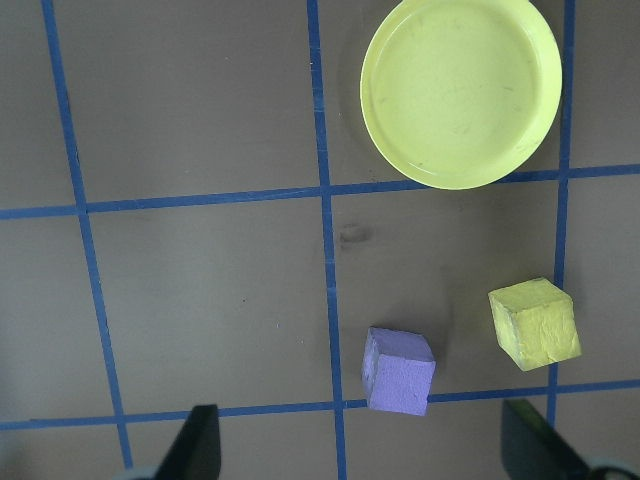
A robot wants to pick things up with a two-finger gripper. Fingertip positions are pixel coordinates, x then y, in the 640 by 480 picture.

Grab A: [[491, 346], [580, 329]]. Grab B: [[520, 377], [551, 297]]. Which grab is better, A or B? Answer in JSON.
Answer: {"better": "A", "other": "finger_hits_object"}

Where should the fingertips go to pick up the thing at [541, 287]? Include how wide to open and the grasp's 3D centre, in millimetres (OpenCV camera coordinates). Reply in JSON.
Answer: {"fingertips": [[490, 340], [577, 317]], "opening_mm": 88, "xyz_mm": [207, 89, 456]}

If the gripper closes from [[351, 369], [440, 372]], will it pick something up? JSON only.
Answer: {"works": true}

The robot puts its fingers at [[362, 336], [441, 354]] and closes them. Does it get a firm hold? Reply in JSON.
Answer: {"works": true}

